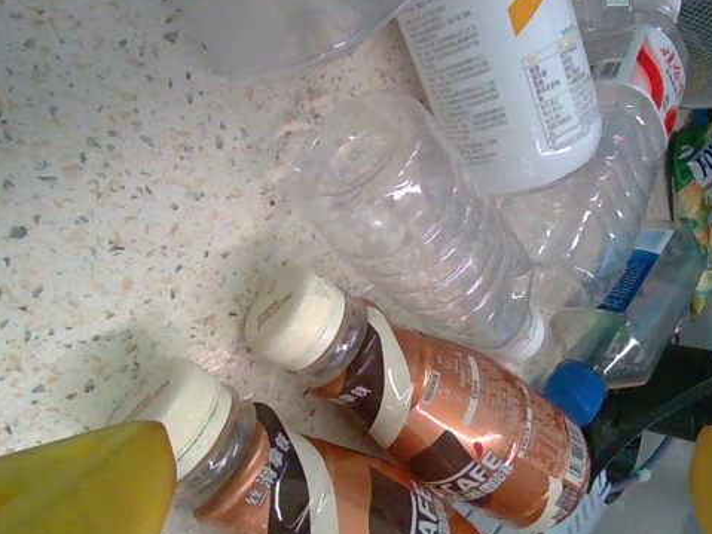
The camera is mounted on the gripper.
Is the gripper going to be short of the white-labelled bottle @ (489, 24) even after moving 0.3 metres in the direction it points?
no
how far left or right do the fingers have to go to be in line with the white-labelled bottle @ (489, 24)
(in meters)
Approximately 0.020 metres to the right.
